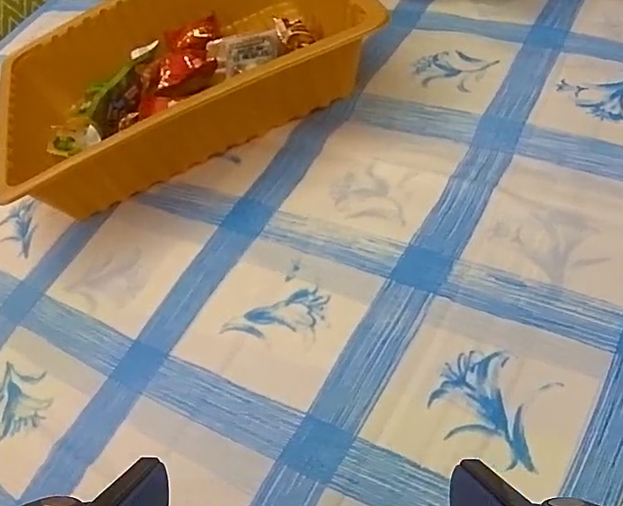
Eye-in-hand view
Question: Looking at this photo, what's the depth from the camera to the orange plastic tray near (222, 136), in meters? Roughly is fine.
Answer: 0.43m

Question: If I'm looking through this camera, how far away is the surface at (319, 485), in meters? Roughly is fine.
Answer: 0.28m

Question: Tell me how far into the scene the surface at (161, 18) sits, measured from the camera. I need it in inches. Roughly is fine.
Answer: 21in

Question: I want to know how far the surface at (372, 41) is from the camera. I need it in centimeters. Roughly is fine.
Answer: 49cm

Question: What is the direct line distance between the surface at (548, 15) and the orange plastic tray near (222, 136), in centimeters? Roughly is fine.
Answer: 26cm

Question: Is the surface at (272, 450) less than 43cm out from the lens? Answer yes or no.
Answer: yes

